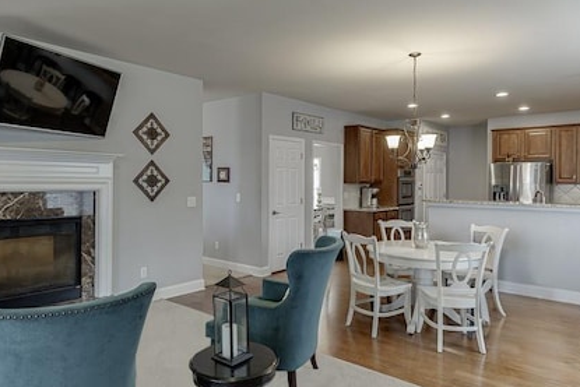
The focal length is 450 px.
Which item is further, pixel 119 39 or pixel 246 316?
pixel 119 39

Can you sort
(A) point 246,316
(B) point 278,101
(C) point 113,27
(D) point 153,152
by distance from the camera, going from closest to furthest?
(A) point 246,316, (C) point 113,27, (D) point 153,152, (B) point 278,101

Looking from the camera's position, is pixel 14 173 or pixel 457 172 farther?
pixel 457 172

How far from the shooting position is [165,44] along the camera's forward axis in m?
3.93

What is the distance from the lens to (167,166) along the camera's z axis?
197 inches

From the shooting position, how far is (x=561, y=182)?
312 inches

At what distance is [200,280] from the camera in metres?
5.49

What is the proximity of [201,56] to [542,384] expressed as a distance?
3864mm

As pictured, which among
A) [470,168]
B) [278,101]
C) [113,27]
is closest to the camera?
[113,27]

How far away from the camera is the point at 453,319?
14.5ft

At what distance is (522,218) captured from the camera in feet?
18.7

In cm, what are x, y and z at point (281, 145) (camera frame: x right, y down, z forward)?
(-14, -69, 646)

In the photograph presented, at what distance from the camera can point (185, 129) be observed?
518cm

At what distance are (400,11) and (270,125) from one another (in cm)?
317

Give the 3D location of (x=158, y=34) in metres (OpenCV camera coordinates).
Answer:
(-1.12, -1.35, 3.66)

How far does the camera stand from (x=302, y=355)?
281 centimetres

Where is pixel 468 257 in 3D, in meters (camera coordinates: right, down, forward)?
(1.47, 0.53, 3.84)

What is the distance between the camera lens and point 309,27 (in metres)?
3.56

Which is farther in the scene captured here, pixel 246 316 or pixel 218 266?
pixel 218 266

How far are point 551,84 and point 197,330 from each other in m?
5.10

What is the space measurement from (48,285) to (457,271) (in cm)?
378

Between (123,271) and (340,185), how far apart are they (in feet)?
13.9

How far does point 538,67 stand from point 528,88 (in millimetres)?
1133
